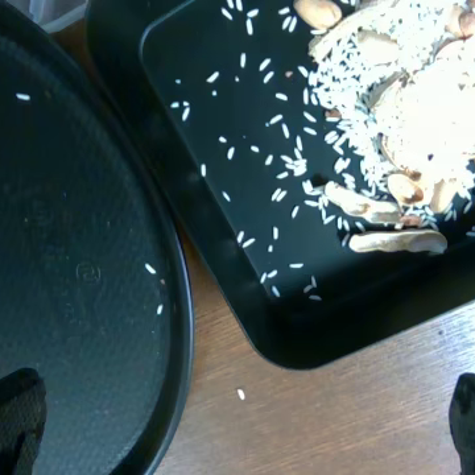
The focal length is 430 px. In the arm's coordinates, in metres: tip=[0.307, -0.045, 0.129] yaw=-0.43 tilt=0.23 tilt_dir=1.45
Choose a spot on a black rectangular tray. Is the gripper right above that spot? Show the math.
Black rectangular tray: at (162, 41)
Where the gripper would land: (265, 250)
Error right in the picture ≈ -0.051 m
Error up in the picture ≈ 0.103 m
Picture right, in the arm's axes = (cos(yaw), sin(yaw)) = (cos(-0.43), sin(-0.43)) = (0.909, -0.417)
Picture up, in the arm's axes = (-sin(yaw), cos(yaw)) = (0.417, 0.909)
Move = error right × picture right + error up × picture up = -0.051 × (0.909, -0.417) + 0.103 × (0.417, 0.909) = (-0.003, 0.115) m
New position = tip + move = (0.307, -0.045) + (-0.003, 0.115) = (0.304, 0.070) m
Length of the move = √((-0.003)² + 0.115²) = 0.115 m
Lined up (within 0.02 m)? 0.115 ≥ 0.02, so no
